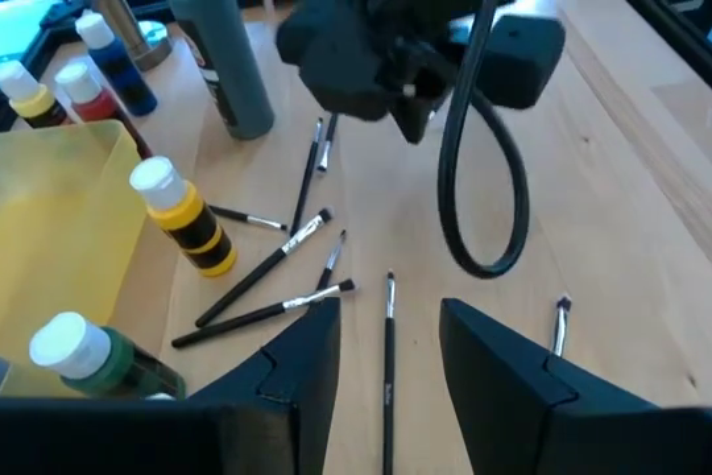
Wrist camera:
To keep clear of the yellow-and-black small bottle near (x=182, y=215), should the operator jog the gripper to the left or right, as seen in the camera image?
Right.
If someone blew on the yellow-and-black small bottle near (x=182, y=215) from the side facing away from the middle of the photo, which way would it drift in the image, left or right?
Right.
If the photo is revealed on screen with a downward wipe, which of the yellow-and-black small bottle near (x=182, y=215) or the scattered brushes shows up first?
The yellow-and-black small bottle.
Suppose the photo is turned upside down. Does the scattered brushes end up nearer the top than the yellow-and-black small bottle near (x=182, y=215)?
Yes.
